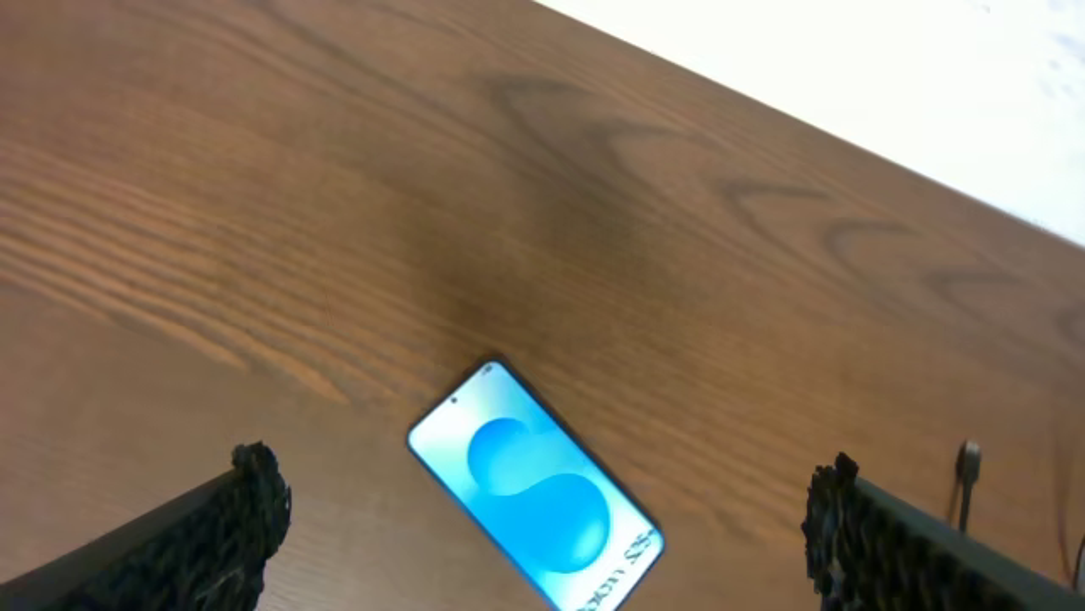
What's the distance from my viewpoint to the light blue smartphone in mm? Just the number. 324
